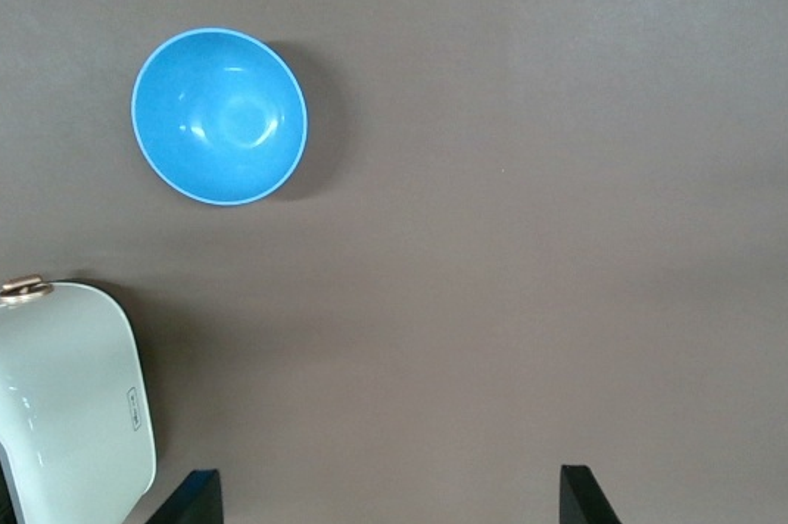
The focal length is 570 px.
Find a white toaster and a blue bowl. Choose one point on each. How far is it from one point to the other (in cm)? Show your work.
White toaster: at (53, 436), depth ≈ 41.6 cm
Blue bowl: at (217, 102), depth ≈ 47.7 cm
Offset in the image plane ≈ 28.0 cm
Depth offset = 47.7 - 41.6 = 6.1 cm
Straight-line distance = sqrt(offset in the image plane^2 + depth offset^2) = sqrt(28.0^2 + 6.1^2) = 28.7 cm
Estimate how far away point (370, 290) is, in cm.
54.2
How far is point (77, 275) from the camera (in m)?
0.524
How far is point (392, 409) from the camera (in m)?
0.578
